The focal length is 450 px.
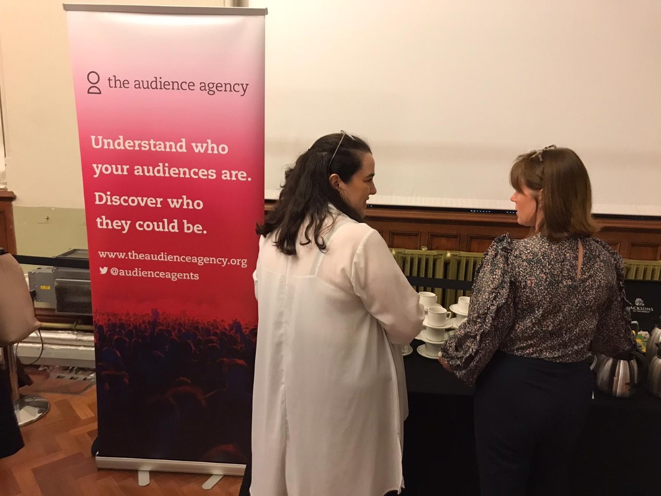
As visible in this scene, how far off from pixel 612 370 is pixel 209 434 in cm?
161

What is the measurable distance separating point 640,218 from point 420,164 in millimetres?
1381

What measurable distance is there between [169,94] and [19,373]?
197 cm

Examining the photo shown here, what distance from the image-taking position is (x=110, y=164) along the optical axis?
1.70 m

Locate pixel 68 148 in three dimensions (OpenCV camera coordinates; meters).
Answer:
(-1.69, -0.64, 2.89)

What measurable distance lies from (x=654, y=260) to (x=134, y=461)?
308 centimetres

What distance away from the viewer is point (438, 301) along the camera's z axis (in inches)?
109

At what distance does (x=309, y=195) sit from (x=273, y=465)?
791 mm

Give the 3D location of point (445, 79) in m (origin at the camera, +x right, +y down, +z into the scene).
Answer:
(0.67, -0.99, 2.62)

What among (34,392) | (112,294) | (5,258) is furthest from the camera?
(34,392)

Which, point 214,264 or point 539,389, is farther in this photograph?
point 214,264

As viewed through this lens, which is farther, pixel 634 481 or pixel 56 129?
pixel 56 129

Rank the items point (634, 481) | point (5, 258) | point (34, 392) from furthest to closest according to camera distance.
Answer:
1. point (34, 392)
2. point (5, 258)
3. point (634, 481)

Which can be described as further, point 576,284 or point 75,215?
point 75,215

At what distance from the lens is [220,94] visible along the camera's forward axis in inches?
64.3

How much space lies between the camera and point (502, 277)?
115 centimetres

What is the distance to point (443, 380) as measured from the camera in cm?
164

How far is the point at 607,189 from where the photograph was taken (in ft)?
8.93

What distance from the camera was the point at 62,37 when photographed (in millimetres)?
2744

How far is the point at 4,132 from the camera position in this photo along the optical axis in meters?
2.90

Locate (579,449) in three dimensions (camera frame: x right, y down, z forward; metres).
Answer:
(0.86, 0.69, 1.54)

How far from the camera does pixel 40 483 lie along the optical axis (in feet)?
6.51

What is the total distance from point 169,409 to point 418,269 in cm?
158
